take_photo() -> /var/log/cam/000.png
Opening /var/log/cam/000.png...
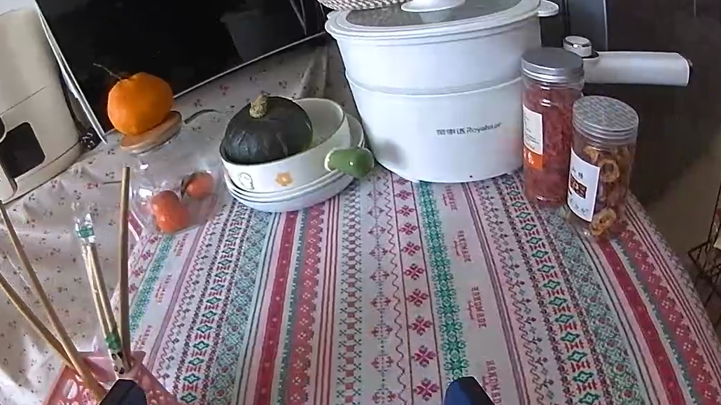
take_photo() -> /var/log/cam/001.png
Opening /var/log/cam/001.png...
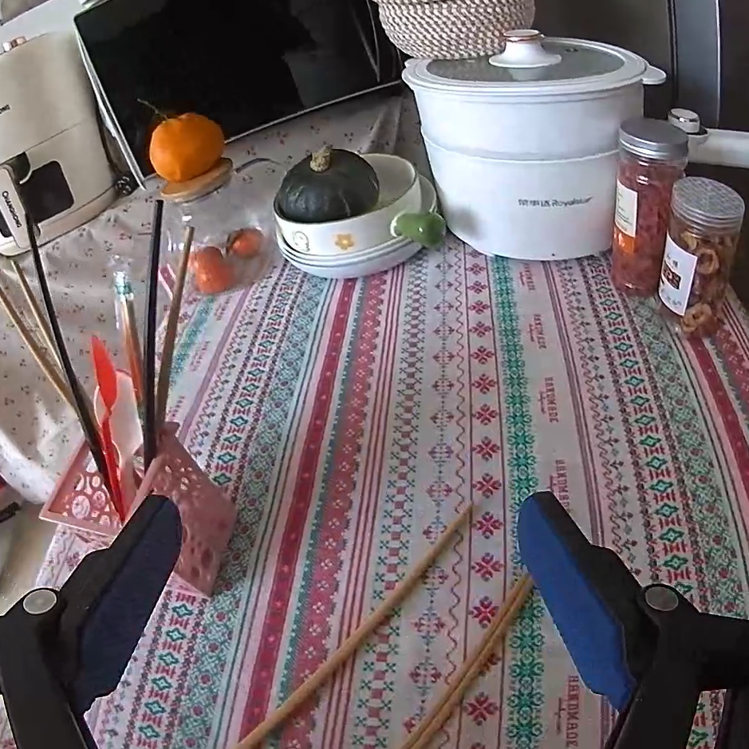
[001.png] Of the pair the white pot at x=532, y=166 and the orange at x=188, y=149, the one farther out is the orange.
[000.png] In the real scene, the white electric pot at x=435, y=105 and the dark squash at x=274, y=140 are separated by 170 mm, point to point.
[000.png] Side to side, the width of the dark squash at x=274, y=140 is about 98 mm.
